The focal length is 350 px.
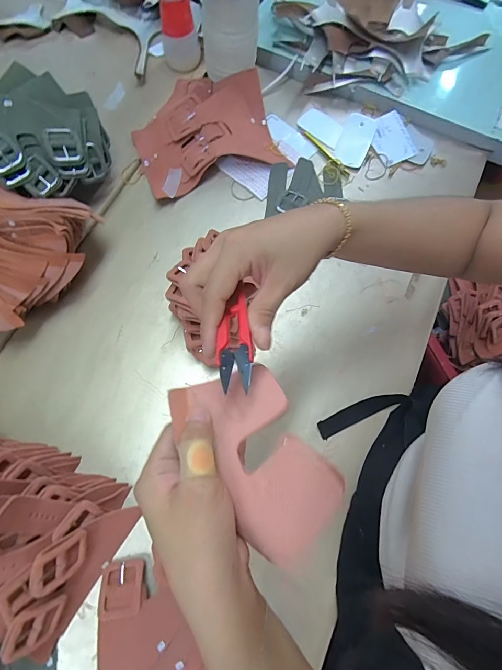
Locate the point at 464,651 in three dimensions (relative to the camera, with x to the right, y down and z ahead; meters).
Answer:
(0.112, 0.166, 0.182)

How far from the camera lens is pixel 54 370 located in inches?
18.40

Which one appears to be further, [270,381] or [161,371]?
[161,371]

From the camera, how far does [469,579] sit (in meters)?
0.193

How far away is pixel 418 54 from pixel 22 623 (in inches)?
36.60

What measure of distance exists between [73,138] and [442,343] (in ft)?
2.327

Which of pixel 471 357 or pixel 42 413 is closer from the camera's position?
pixel 42 413

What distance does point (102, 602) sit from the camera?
0.370 m

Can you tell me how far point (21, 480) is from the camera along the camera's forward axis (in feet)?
1.148

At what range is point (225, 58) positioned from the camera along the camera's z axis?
55.3cm

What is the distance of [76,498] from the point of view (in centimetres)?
37.5

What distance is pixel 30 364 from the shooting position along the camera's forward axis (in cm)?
46.8

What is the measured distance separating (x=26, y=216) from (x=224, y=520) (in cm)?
41.6

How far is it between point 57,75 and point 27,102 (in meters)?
0.275

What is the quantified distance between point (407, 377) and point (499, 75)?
0.606 meters

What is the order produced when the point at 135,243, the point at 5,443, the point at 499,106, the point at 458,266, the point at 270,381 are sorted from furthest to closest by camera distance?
the point at 499,106 → the point at 135,243 → the point at 5,443 → the point at 458,266 → the point at 270,381

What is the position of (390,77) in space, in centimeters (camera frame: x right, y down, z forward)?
(24.3, -44.6, 60.4)

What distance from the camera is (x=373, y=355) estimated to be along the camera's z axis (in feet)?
1.601

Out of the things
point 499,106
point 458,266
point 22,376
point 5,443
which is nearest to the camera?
point 458,266

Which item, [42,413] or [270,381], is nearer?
[270,381]

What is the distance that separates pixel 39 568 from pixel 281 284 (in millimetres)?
339

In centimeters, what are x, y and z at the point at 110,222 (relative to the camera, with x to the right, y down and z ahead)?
(-22.0, -17.6, 54.6)

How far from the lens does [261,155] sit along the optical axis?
0.566 m
